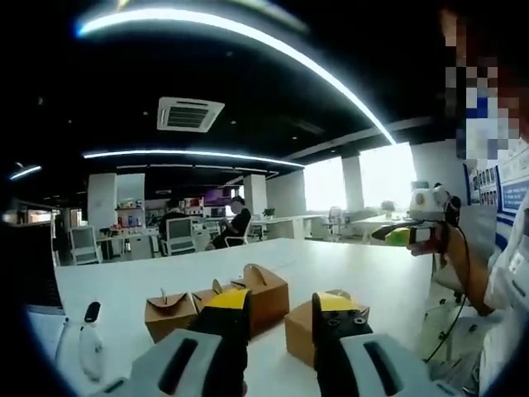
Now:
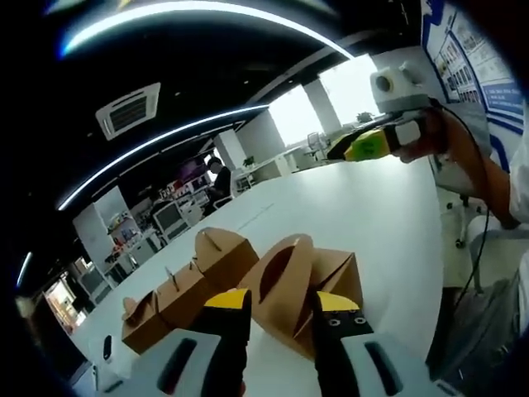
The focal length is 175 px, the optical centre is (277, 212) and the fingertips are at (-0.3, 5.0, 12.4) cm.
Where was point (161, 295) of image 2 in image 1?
[201, 300]
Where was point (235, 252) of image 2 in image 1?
[275, 291]
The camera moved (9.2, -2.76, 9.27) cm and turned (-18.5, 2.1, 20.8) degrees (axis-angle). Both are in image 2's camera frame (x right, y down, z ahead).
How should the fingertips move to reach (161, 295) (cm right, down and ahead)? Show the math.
Same point in image 1: (201, 300)
Lens distortion: too large to triangulate
Depth by eye ~ 21.3 cm
Right of the camera ~ -18.7 cm
Down from the camera ~ 13.4 cm
Offset = (right, down, depth) - fingertips = (-18.7, 13.4, 21.3) - (-0.3, 5.0, 12.4) = (-18.4, 8.4, 8.9) cm
Would closing now pinch that exact spot? no
